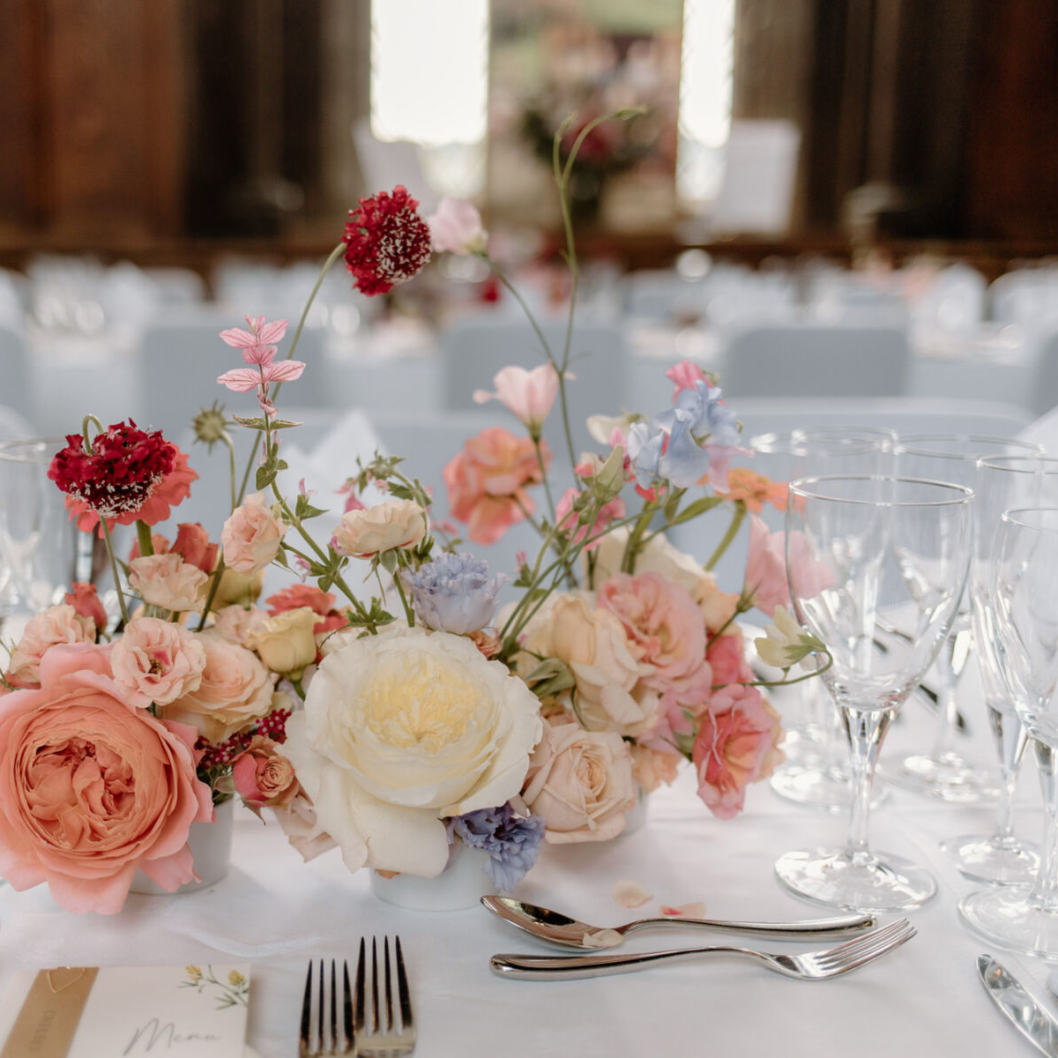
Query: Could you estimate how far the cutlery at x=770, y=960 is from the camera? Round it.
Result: 82cm
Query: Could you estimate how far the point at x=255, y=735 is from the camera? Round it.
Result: 86cm
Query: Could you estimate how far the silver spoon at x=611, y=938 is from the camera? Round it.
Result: 83cm
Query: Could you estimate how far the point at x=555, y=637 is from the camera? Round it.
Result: 88cm
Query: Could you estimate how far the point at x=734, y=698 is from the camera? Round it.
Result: 89cm
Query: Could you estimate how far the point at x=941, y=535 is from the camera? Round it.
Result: 86cm
